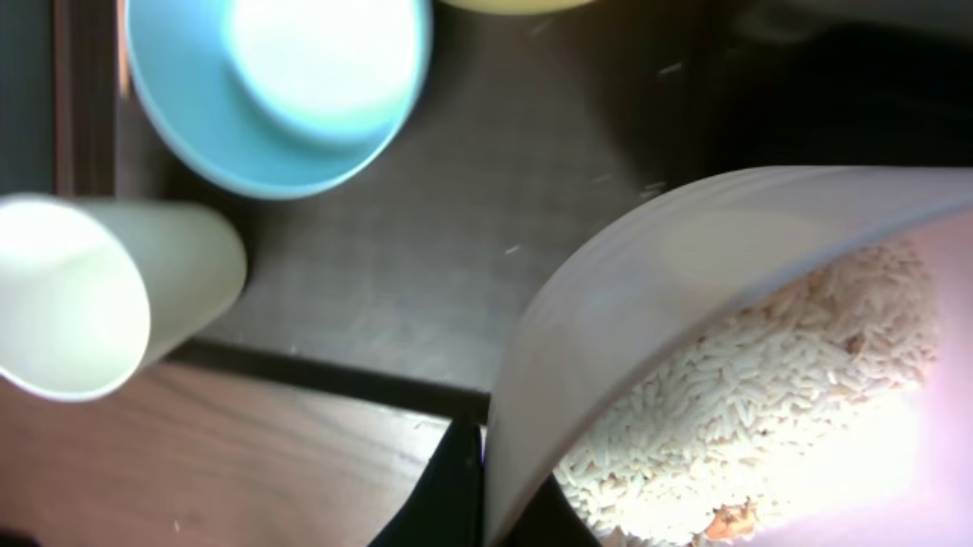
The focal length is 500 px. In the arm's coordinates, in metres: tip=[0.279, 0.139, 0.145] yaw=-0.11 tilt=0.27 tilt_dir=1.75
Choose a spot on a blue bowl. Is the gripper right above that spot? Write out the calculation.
Blue bowl: at (224, 135)
Spot straight below the gripper: (509, 290)
Offset right in the picture ≈ -0.126 m
Offset up in the picture ≈ 0.074 m
Picture right, in the arm's axes = (cos(yaw), sin(yaw)) = (cos(-0.11), sin(-0.11)) = (0.994, -0.110)
Picture up, in the arm's axes = (-sin(yaw), cos(yaw)) = (0.110, 0.994)
Move = offset right × picture right + offset up × picture up = -0.126 × (0.994, -0.110) + 0.074 × (0.110, 0.994) = (-0.117, 0.087) m
New position = tip + move = (0.279, 0.139) + (-0.117, 0.087) = (0.162, 0.226) m
Distance to move = √((-0.117)² + 0.087²) = 0.146 m
Lined up (within 0.02 m)? 0.146 ≥ 0.02, so no
